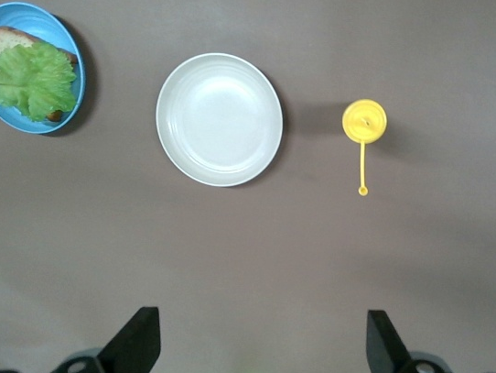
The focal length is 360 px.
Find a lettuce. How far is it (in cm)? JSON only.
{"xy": [34, 77], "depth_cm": 55.6}
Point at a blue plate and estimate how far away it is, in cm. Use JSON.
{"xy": [24, 16], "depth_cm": 55.8}
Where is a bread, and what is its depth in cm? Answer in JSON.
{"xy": [11, 40], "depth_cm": 55.9}
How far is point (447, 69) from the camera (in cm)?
49.0
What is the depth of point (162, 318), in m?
0.660
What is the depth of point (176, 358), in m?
0.676
